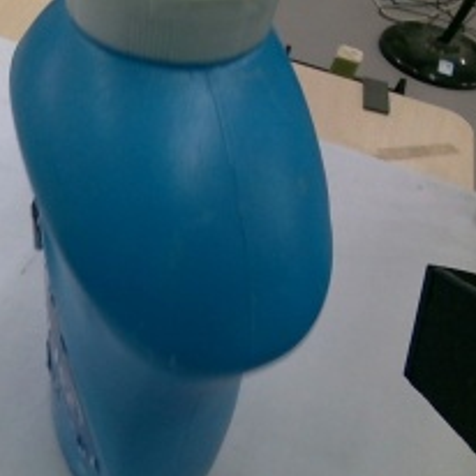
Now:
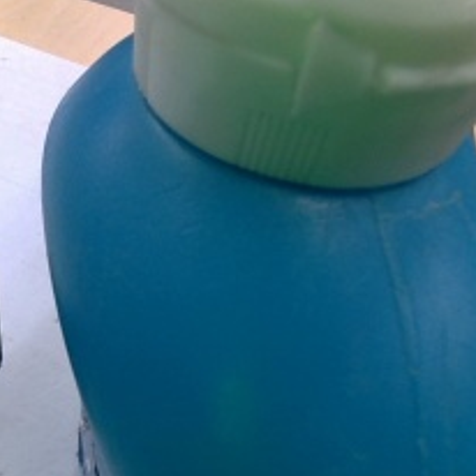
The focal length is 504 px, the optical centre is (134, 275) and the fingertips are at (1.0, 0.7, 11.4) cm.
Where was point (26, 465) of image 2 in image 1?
[3, 393]
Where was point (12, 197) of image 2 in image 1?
out of view
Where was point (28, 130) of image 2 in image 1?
out of view
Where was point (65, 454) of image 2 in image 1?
[37, 382]
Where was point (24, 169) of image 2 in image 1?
out of view
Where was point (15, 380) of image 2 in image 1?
out of view
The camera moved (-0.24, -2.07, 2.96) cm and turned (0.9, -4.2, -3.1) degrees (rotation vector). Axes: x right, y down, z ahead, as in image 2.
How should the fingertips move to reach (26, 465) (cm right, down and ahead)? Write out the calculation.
Same point in image 1: (3, 393)
Lens distortion: small
Corrected for the turn = (3, 393) rotated by (-0.9, 4.2, 3.1) degrees = (35, 393)
Disparity in y = 393 − 465 = -72 px
Pixels from centre = 393 − 275 = 118 px
Depth = (focal length × move down − pixels from centre × move ahead) ÷ disparity = (504 × (-2.07) − 118 × 2.96) ÷ (-72) = (-1043.28 − 349.28) ÷ (-72) = -1392.56 ÷ (-72) = 19.3 cm
Right of the camera = (x − centre x) × depth ÷ focal length = (26 − 134) × 19.3 ÷ 504 = -4.1 cm
Down from the camera = (y − centre y) × depth ÷ focal length = (465 − 275) × 19.3 ÷ 504 = 7.3 cm
From the fingertips = (right, down, depth) − fingertips = (-4.1, 7.3, 19.3) − (1.0, 0.7, 11.4) = (-5.1, 6.6, 7.9) cm
Between the fingers? no
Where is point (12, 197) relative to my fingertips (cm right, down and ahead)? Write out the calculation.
Same point in image 1: out of view, so can't triangulate
Depth ≈ 27.9 cm
Right of the camera = (x − centre x) × depth ÷ focal length = (12 − 134) × 27.9 ÷ 504 = -6.8 cm
Down from the camera = (y − centre y) × depth ÷ focal length = (197 − 275) × 27.9 ÷ 504 = -4.3 cm
From the fingertips = (right, down, depth) − fingertips = (-6.8, -4.3, 27.9) − (1.0, 0.7, 11.4) = (-7.8, -5.0, 16.5) cm
Between the fingers? no
